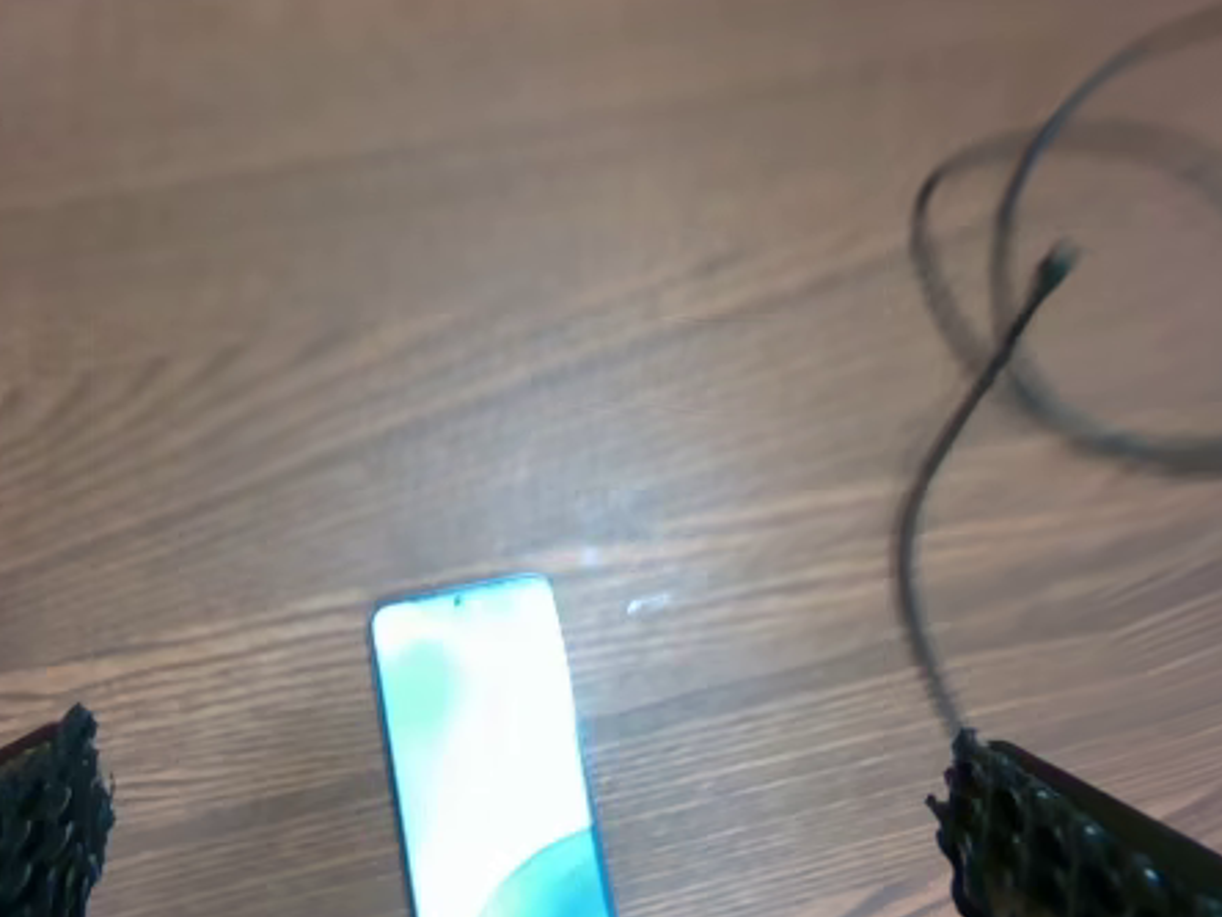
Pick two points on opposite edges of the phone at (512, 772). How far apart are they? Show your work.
Physical size ≈ 7.4 cm
Opposite edges: (394, 794), (581, 760)
Size in pixels = √((581 - 394)² + (794 - 760)²) = 190 px
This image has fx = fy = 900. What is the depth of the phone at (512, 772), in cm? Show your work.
Distance from the camera = focal length × physical size / size in pixels = 900 × 7.4 / 190 = 35.1 cm
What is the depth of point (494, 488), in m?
0.389
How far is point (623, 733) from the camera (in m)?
0.364
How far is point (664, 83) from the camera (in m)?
0.456
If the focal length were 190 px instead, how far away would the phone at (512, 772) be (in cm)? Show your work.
Distance from the camera = focal length × physical size / size in pixels = 190 × 7.4 / 190 = 7.4 cm
